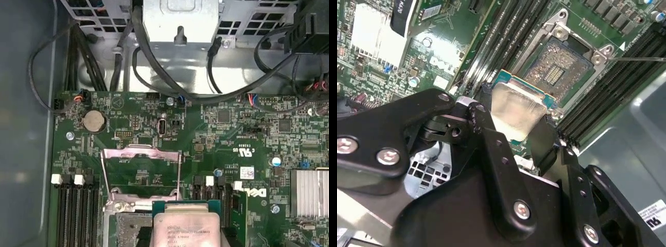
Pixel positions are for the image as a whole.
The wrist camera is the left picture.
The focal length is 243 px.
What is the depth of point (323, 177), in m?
0.216
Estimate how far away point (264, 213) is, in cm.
22.2
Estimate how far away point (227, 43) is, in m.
0.248
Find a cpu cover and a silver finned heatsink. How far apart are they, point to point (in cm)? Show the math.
Cpu cover: pixel (116, 153), depth ≈ 22.8 cm
Silver finned heatsink: pixel (318, 194), depth ≈ 21.2 cm
Offset in the image plane ≈ 18.6 cm
Depth offset = 22.8 - 21.2 = 1.6 cm
Total distance = √(offset in the image plane² + depth offset²) = √(18.6² + 1.6²) = 18.7 cm
